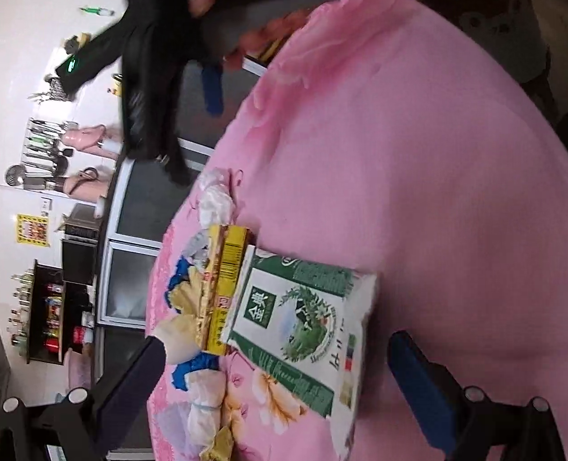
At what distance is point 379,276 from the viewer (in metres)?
0.14

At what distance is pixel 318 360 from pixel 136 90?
18.6cm

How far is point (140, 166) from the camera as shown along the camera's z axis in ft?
3.82

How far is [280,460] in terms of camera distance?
160mm

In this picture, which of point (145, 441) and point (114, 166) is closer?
point (145, 441)

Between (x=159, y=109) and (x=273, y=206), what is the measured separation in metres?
0.14

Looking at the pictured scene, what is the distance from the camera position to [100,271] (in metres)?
1.30

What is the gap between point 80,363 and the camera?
3.989 ft

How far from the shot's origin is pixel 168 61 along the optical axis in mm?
125

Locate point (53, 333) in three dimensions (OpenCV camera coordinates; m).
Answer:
(-1.850, 0.763, 1.523)

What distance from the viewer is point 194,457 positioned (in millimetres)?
237

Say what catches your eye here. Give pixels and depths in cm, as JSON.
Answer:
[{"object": "yellow carton", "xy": [225, 286], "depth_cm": 23.5}, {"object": "green-and-white milk bag", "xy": [302, 327], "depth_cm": 16.5}]

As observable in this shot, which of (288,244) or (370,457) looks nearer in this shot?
(370,457)

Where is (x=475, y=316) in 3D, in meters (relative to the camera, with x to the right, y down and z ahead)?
(0.084, 0.034, 0.095)

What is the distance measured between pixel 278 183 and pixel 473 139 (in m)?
0.18

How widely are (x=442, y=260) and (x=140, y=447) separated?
149.9 cm

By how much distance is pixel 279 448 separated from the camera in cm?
16.6
